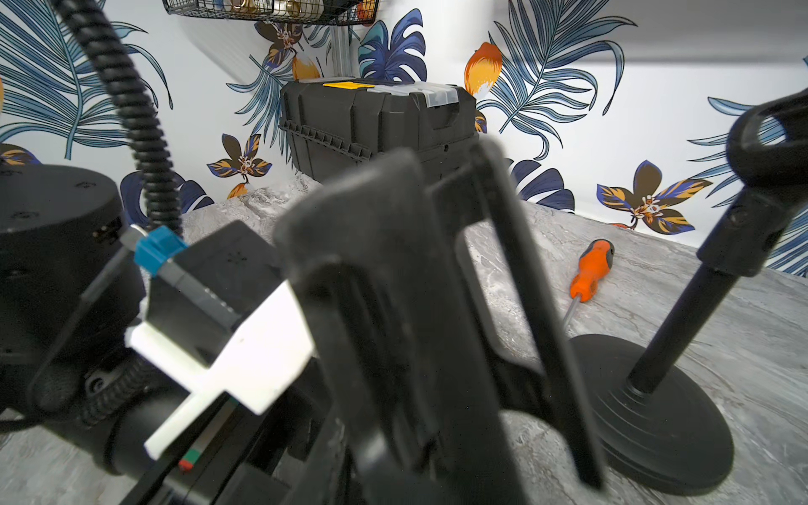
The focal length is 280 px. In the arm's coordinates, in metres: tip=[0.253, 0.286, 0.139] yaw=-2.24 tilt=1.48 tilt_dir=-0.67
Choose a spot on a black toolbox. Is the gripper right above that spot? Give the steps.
Black toolbox: at (357, 118)
Going straight down, the gripper lands: below the picture
Error right in the picture ~ -0.057 m
Error up in the picture ~ 0.409 m
Picture right, in the arm's axes = (cos(yaw), sin(yaw)) = (cos(-2.24), sin(-2.24)) = (-0.620, -0.784)
Picture up, in the arm's axes = (-sin(yaw), cos(yaw)) = (0.784, -0.620)
Move = error right * picture right + error up * picture up = -0.057 * (-0.620, -0.784) + 0.409 * (0.784, -0.620) = (0.356, -0.209) m
Target = tip + move = (0.253, 0.286) + (0.356, -0.209) = (0.609, 0.077) m
Length of the move = sqrt(0.356**2 + (-0.209)**2) = 0.413 m
Lined up (within 0.02 m)? 0.413 >= 0.02, so no
